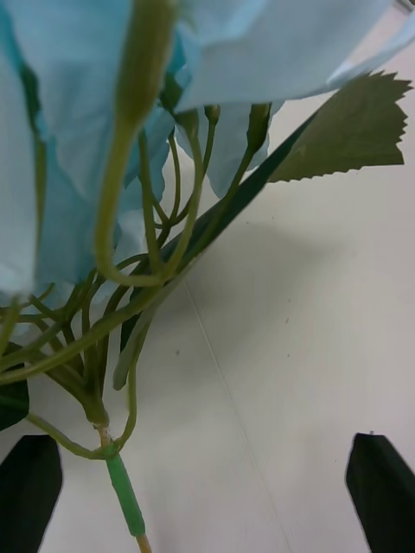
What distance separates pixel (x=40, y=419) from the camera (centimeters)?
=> Approximately 12.4 cm.
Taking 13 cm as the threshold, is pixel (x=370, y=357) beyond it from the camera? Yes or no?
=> Yes.
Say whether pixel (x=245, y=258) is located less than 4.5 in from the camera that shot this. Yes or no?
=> No.
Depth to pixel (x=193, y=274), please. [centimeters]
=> Approximately 14.9 cm.
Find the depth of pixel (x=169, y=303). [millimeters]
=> Approximately 145 mm.
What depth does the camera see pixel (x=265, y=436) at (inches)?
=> Approximately 6.3 in.
